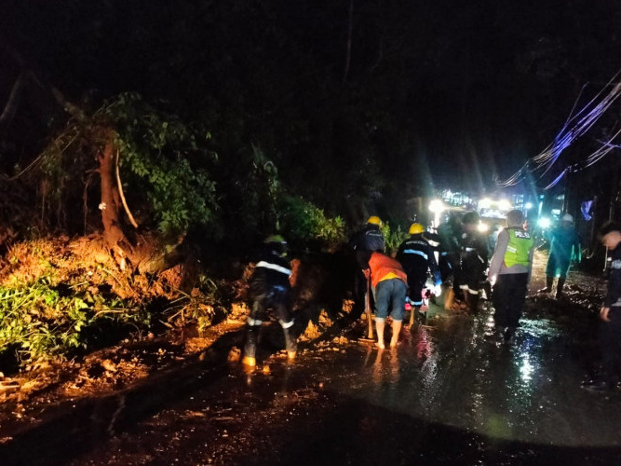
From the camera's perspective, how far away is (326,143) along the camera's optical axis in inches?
599

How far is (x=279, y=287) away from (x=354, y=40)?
44.1 ft

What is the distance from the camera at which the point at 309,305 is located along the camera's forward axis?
948 centimetres

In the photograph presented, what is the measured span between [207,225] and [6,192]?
128 inches

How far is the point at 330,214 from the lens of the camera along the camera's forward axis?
15.9 metres

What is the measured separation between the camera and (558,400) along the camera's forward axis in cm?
542

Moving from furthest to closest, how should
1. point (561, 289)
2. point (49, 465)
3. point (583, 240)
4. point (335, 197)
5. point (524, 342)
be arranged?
1. point (583, 240)
2. point (335, 197)
3. point (561, 289)
4. point (524, 342)
5. point (49, 465)

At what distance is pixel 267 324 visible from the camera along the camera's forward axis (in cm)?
804

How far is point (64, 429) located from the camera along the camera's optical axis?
14.7 feet

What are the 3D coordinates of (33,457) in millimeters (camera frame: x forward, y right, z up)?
(3994, -2136, -1730)

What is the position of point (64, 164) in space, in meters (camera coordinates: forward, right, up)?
(8.13, -3.87, 1.08)

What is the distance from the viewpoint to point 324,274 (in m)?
10.9

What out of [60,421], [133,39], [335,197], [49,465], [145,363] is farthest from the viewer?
[335,197]

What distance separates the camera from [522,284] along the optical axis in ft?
24.7

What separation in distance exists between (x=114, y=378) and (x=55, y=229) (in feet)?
13.0

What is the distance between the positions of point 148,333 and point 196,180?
2.64 m

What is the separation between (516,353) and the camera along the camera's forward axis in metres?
7.12

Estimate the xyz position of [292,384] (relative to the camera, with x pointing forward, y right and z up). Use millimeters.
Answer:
(5611, -192, -1647)

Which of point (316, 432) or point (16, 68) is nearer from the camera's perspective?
point (316, 432)

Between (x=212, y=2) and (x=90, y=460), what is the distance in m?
8.93

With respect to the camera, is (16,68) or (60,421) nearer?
(60,421)

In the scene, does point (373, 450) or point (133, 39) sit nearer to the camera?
point (373, 450)

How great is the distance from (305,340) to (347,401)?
229cm
